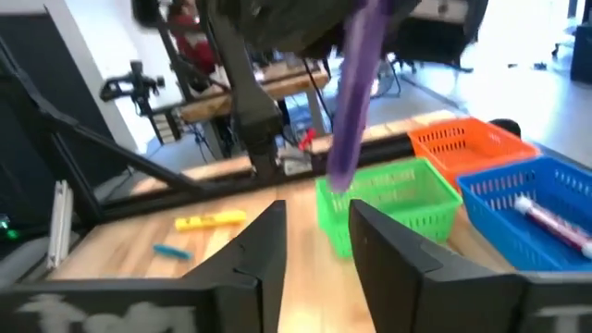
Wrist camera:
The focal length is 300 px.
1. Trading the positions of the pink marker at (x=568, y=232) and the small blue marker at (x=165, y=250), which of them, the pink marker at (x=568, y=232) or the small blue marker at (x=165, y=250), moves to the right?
the small blue marker
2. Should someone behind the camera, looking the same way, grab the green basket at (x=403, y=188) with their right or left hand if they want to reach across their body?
left
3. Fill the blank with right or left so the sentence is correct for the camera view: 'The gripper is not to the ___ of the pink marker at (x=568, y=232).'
right
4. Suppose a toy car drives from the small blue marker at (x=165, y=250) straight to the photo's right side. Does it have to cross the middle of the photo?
yes
